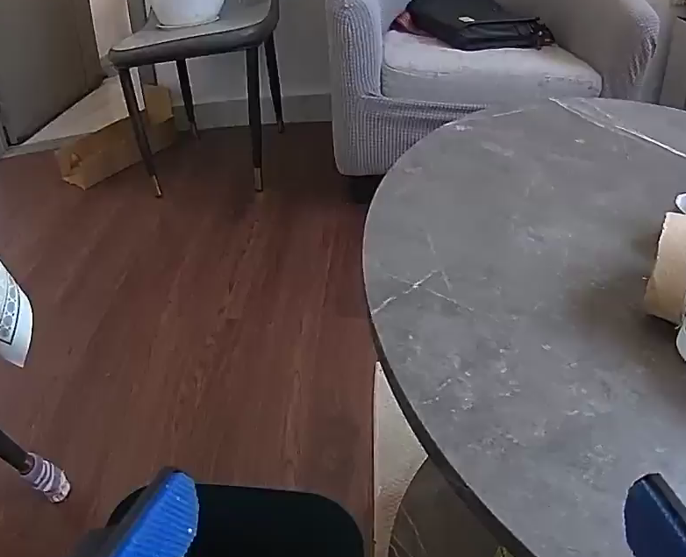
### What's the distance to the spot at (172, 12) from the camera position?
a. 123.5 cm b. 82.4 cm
a

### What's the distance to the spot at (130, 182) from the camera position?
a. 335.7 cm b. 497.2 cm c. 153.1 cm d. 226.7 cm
c

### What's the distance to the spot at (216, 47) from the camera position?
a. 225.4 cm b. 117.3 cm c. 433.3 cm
b

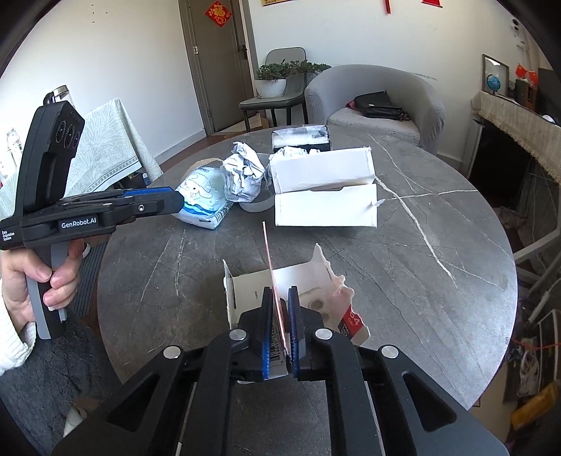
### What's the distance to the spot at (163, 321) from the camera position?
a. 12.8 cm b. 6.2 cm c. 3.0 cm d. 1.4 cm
a

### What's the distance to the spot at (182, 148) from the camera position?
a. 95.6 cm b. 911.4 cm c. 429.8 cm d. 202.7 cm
d

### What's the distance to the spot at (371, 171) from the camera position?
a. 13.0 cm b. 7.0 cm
a

